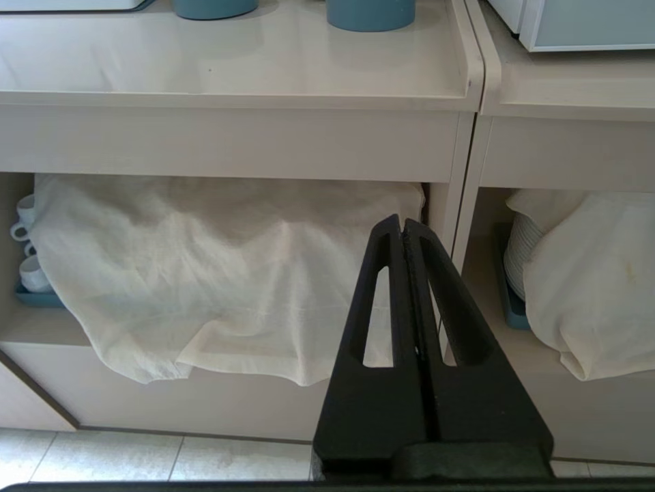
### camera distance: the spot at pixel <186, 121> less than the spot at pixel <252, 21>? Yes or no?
yes

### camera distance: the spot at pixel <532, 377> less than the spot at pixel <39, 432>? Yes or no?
yes

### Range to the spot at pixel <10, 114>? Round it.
about 50 cm

